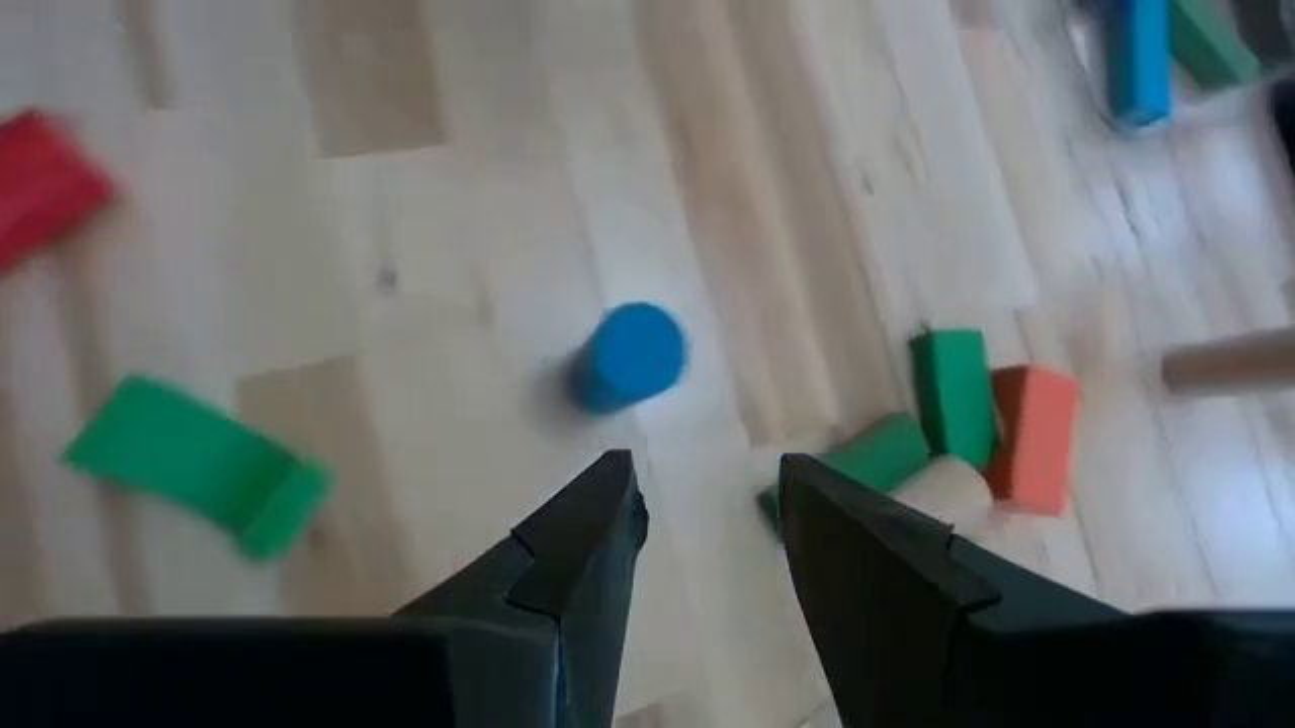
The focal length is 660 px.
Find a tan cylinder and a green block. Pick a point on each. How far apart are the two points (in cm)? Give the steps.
Tan cylinder: pixel (945, 492), depth ~ 26.3 cm
Green block: pixel (952, 362), depth ~ 28.8 cm
Difference across the image ~ 5.4 cm
Depth difference = 28.8 - 26.3 = 2.5 cm
Distance = sqrt(difference across the image**2 + depth difference**2) = sqrt(5.4**2 + 2.5**2) = 6.0 cm
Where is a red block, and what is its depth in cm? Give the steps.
Location: (1037, 393)
Edges: (1027, 509), (1036, 366)
Size in the image = sqrt((1036 - 1027)**2 + (509 - 366)**2) = 143 px
True size ~ 6.1 cm
Distance = focal length * true size / size in the image = 660 * 6.1 / 143 = 28.2 cm
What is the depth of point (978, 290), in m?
0.317
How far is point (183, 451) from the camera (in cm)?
20.1
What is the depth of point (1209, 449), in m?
0.346
